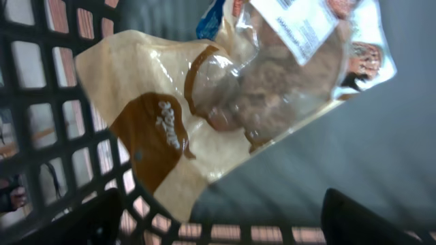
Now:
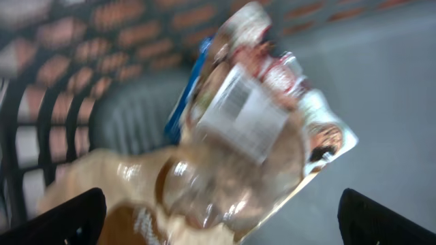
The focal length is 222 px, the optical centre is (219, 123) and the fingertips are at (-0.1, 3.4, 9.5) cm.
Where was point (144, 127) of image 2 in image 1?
[171, 28]
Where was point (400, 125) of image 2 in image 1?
out of view
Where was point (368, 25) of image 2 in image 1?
out of view
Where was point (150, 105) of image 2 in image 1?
[180, 5]
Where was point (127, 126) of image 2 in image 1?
[154, 23]
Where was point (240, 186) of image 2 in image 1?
[269, 95]
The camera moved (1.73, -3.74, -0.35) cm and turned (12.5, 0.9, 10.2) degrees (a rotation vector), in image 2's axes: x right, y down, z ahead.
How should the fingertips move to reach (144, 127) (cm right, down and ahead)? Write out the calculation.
Match in image 1: (171, 28)
Lens distortion: small
With the camera's turn undone = (171, 28) rotated by (-12.5, -0.9, -10.2) degrees = (159, 90)
Parallax in y = 90 − 127 = -37 px
Pixels from centre = 90 − 123 = -33 px
Depth = (focal length × move down − pixels from centre × move ahead) / parallax = (222 × (-3.74) − (-33) × (-0.35)) / (-37) = (-830.28 − 11.55) / (-37) = -841.83 / (-37) = 22.8 cm
Right of the camera = (x − centre x) × depth / focal length = (144 − 219) × 22.8 / 222 = -7.7 cm
Down from the camera = (y − centre y) × depth / focal length = (127 − 123) × 22.8 / 222 = 0.4 cm
From the fingertips = (right, down, depth) − fingertips = (-7.7, 0.4, 22.8) − (-0.1, 3.4, 9.5) = (-7.6, -3.0, 13.3) cm
If I closed now, would that point be between the fingertips? no
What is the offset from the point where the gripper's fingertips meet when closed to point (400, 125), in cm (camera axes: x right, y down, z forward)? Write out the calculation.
Match in image 1: out of view, so can't triangulate
Depth ≈ 19.1 cm
Right of the camera ≈ 15.8 cm
Down from the camera ≈ 0.2 cm
From the fingertips = (right, down, depth) − fingertips = (15.8, 0.2, 19.1) − (-0.1, 3.4, 9.5) = (15.9, -3.2, 9.6) cm
If I closed now, would that point be between the fingertips? no
